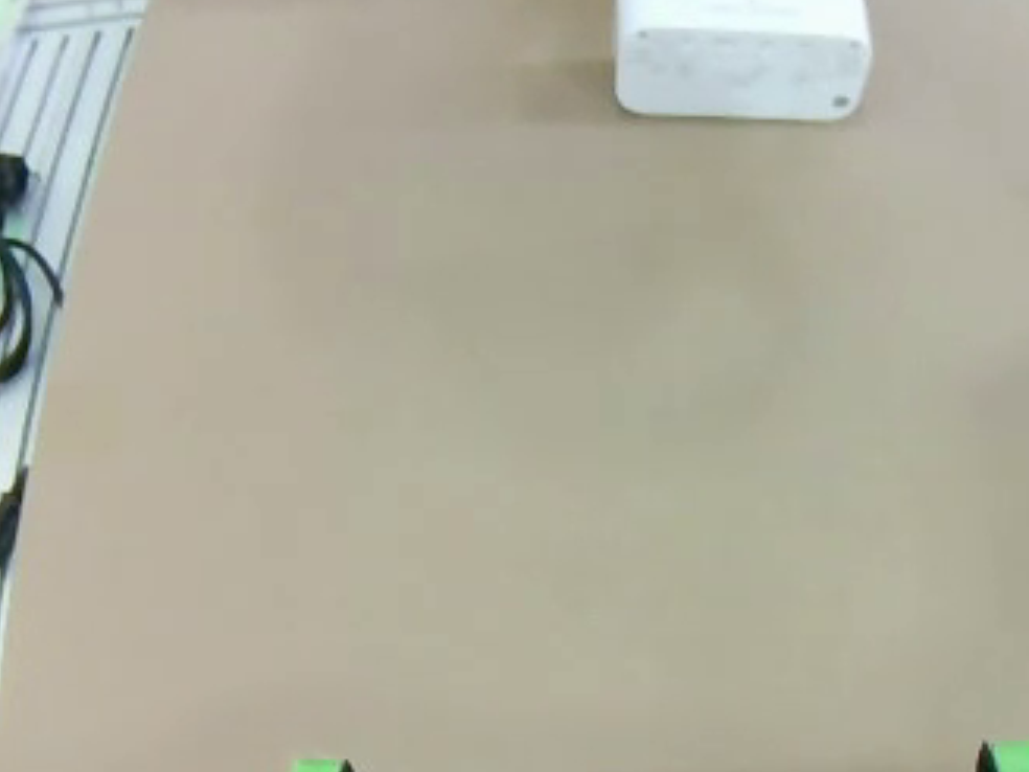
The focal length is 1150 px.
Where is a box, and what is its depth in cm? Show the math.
Location: (738, 42)
Edge pixels: (612, 40), (869, 49)
Apparent span = √((869 − 612)² + (49 − 40)²) = 257 px
Physical span ≈ 13.6 cm
Distance from the camera = focal length × physical span ÷ apparent span = 1150 × 13.6 ÷ 257 = 60.9 cm
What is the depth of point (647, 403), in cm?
53.6
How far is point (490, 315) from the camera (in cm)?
55.5
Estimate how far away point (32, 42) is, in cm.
81.7
